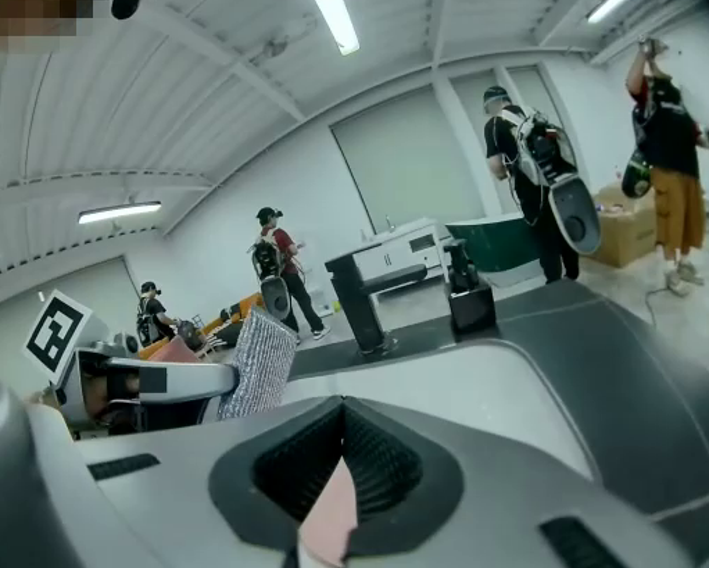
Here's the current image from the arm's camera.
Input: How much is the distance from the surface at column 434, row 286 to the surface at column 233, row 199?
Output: Estimated: 339.9 centimeters.
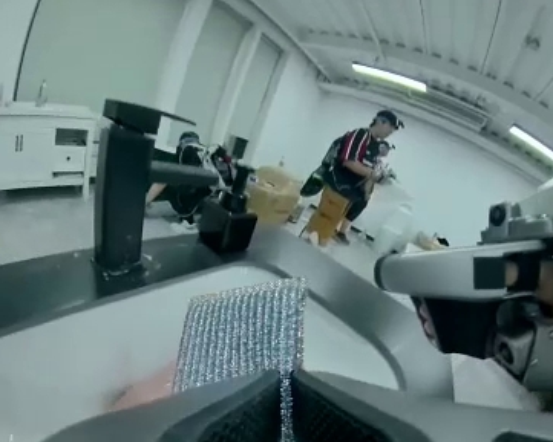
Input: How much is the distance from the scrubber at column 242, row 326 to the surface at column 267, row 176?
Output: Estimated: 291.7 centimeters.
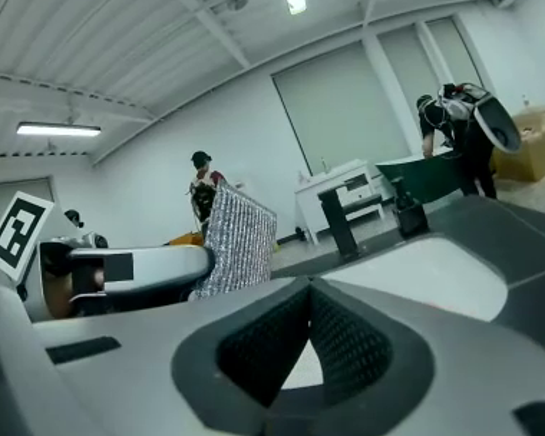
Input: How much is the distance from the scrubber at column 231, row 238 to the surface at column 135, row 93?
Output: Estimated: 360.8 centimeters.
